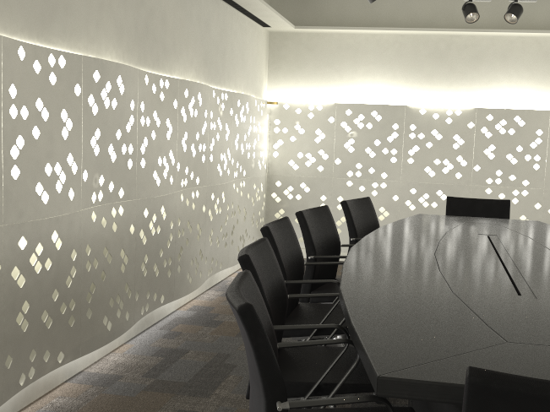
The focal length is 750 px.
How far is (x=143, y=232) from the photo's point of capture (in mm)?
4095

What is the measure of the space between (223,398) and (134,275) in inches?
38.7

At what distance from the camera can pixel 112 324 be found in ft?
11.7

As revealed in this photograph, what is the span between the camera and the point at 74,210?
10.4ft

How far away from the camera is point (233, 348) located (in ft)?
12.8

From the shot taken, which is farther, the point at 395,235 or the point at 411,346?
the point at 395,235

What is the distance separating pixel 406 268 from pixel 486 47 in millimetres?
4229

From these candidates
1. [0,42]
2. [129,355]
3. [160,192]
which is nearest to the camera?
[0,42]

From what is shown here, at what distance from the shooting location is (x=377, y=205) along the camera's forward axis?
654 cm

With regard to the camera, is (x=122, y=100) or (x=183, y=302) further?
(x=183, y=302)

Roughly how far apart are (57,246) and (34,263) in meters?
0.32

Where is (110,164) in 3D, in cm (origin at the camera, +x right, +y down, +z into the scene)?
(-77, -19, 352)

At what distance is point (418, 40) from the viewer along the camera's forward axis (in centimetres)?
648

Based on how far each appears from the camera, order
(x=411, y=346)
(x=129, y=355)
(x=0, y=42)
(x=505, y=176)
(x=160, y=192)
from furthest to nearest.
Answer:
1. (x=505, y=176)
2. (x=160, y=192)
3. (x=129, y=355)
4. (x=0, y=42)
5. (x=411, y=346)

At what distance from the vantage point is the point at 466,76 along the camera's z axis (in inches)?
253

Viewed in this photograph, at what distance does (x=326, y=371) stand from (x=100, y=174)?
167cm

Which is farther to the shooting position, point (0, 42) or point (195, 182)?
point (195, 182)

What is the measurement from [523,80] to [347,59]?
4.96 feet

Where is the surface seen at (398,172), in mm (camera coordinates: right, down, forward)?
(1069, -288, 6472)

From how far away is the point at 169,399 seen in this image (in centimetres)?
311

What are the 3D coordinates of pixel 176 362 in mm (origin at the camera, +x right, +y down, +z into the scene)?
(-478, 758, 3618)

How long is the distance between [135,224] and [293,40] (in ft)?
11.1

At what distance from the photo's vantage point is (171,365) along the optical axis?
356 centimetres
